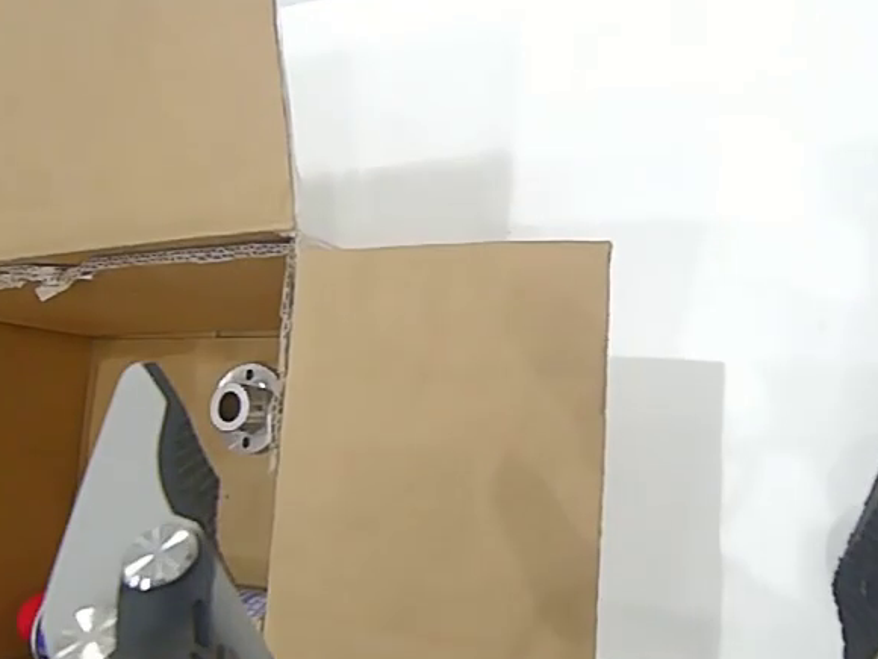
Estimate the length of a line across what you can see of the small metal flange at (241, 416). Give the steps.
True size: about 5.4 cm
Edge pixels: (237, 450), (249, 362)
Apparent size = sqrt((249 - 237)^2 + (450 - 362)^2) = 89 px
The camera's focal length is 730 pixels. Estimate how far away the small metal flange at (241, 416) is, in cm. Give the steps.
Distance from the camera = focal length * true size / apparent size = 730 * 5.4 / 89 = 44.3 cm
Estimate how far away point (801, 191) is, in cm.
36.5
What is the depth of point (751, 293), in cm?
36.8
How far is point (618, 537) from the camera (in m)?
0.377
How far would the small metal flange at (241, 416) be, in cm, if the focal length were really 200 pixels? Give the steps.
Distance from the camera = focal length * true size / apparent size = 200 * 5.4 / 89 = 12.1 cm
